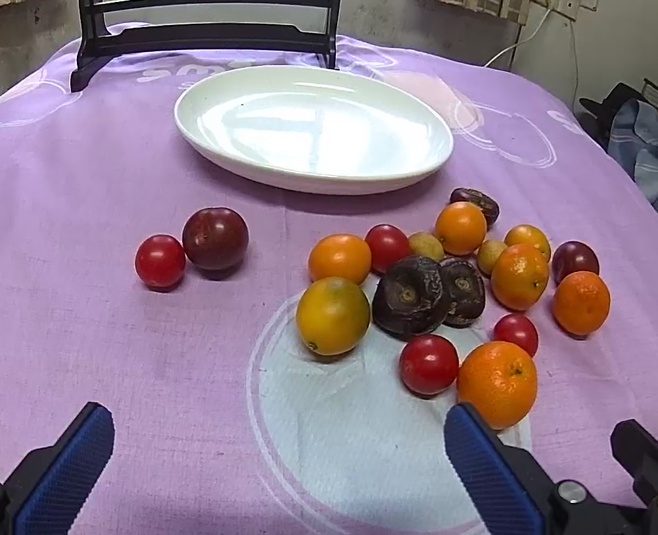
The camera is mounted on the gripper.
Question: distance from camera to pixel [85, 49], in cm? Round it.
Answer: 43

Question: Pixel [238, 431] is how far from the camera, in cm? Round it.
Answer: 18

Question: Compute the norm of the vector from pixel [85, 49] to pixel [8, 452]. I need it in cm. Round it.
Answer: 52

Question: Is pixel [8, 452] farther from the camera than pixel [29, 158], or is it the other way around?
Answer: pixel [29, 158]

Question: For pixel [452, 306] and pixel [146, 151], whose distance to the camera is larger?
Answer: pixel [146, 151]

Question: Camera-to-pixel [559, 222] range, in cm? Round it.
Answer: 35

